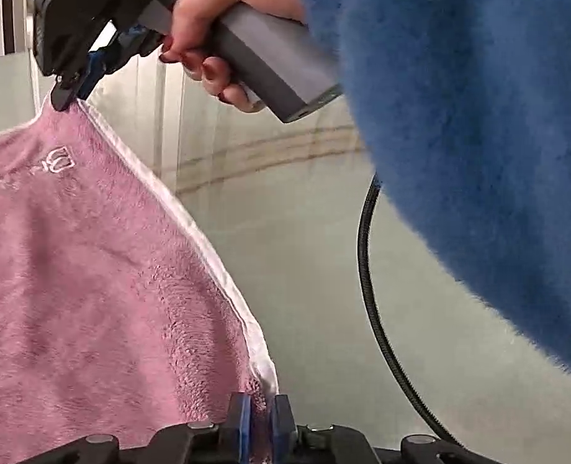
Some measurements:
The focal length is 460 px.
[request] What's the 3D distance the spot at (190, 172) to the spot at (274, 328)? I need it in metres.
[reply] The distance is about 0.135 metres.
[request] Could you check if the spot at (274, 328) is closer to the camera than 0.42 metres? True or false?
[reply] true
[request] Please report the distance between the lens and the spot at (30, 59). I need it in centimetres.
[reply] Approximately 44.9 centimetres.
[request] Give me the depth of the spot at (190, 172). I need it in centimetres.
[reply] Estimated at 30.0 centimetres.
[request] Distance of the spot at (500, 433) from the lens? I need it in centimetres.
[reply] 18.4 centimetres from the camera.
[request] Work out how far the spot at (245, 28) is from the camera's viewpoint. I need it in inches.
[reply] I'd say 7.3 inches.
